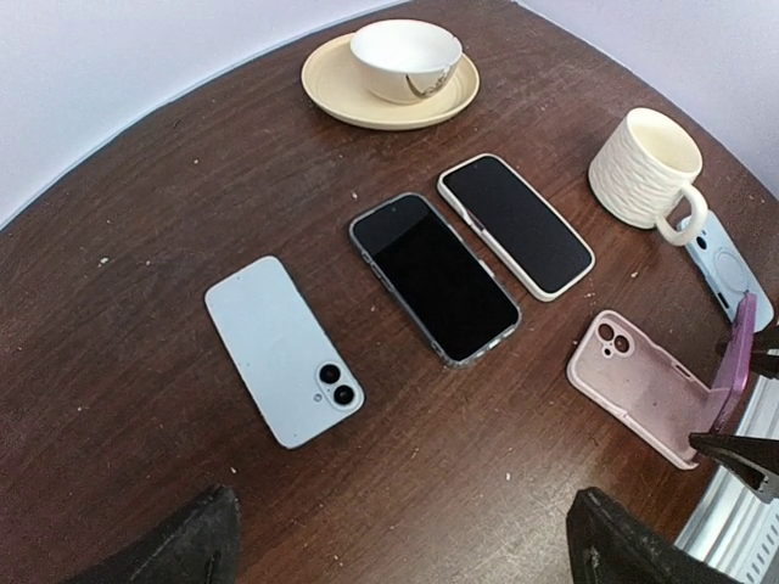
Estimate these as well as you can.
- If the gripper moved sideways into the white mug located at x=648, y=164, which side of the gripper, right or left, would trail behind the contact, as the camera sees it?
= left
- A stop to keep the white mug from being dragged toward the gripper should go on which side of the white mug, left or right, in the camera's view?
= left
